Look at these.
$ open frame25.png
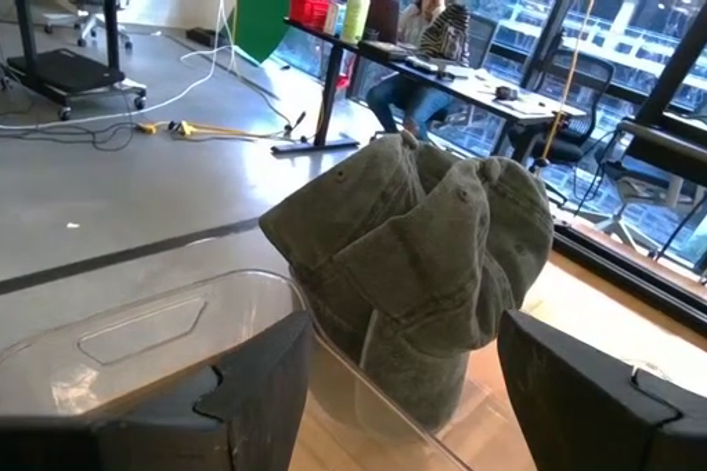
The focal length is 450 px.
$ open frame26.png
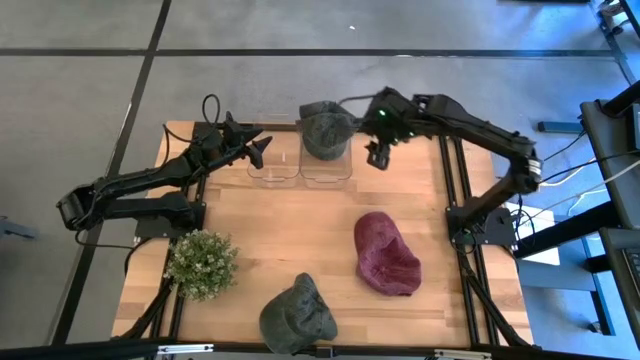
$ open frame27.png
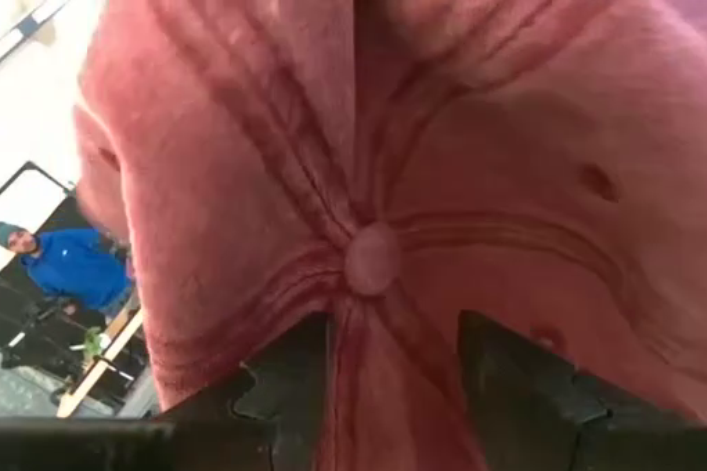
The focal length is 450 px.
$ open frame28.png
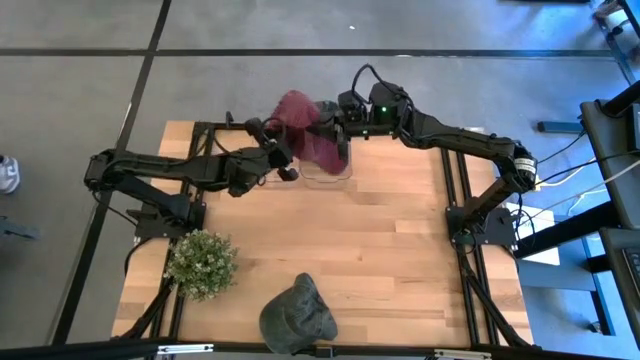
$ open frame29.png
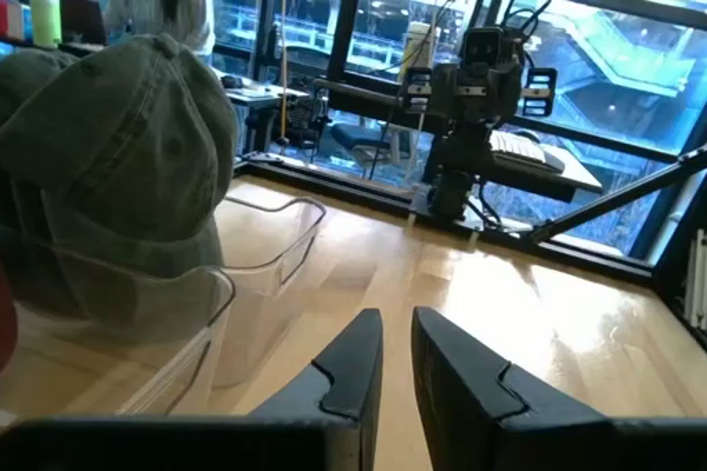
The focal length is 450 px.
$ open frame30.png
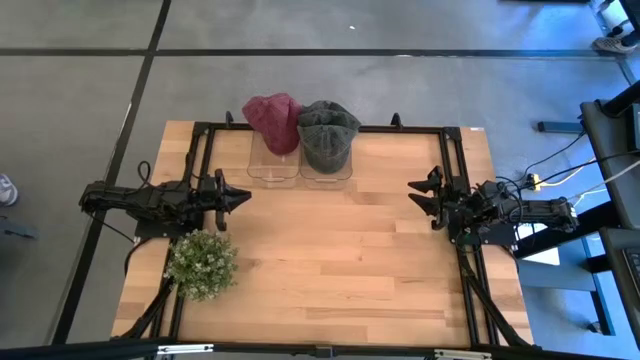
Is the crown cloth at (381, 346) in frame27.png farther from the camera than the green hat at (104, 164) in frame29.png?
no
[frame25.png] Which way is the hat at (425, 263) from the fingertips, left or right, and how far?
right 2.8 cm
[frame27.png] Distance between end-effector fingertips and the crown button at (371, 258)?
1.9 cm
